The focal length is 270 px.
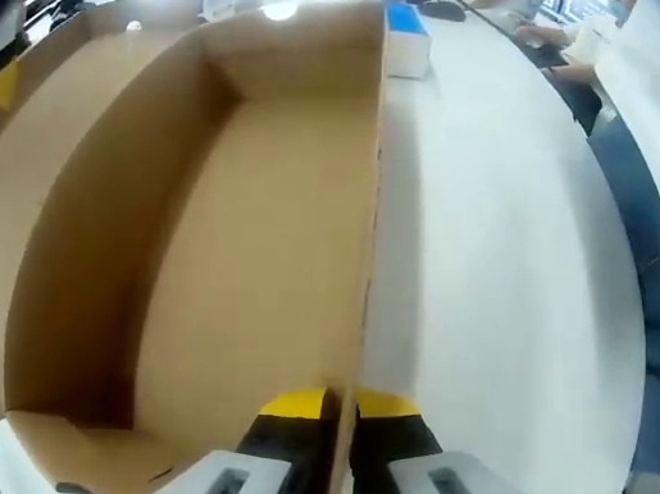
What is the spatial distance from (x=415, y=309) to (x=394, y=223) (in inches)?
2.09

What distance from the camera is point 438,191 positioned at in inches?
6.60

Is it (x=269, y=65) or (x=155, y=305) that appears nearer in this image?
(x=155, y=305)

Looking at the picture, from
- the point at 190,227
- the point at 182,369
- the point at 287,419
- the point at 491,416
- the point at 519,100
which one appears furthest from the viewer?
the point at 519,100

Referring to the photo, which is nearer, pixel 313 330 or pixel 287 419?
pixel 287 419

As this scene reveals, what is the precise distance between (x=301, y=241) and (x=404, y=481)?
13.2 centimetres

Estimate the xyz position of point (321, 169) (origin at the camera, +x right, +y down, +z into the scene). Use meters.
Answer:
(-0.006, -0.053, 0.180)

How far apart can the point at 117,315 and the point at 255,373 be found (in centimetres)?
10.8

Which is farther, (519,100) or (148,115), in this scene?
(519,100)

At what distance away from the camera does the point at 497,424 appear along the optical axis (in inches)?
4.05

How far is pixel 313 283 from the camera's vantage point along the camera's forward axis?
14.7 cm

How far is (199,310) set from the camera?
146mm

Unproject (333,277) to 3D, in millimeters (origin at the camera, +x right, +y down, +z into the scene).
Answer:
(2, 16, 147)

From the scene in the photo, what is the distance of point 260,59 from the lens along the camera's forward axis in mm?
187

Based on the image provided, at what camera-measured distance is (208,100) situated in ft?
0.67

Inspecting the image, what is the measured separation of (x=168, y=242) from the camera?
16.9 centimetres

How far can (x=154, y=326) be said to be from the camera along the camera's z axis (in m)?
0.14

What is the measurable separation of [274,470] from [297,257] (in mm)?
114

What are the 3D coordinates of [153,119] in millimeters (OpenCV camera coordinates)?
(-129, -97, 152)

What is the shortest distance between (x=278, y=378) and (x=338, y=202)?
0.11 m

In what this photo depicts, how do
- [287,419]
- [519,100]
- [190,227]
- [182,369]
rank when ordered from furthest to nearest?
[519,100] → [190,227] → [182,369] → [287,419]

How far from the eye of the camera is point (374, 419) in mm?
76

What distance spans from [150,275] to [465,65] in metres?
0.39
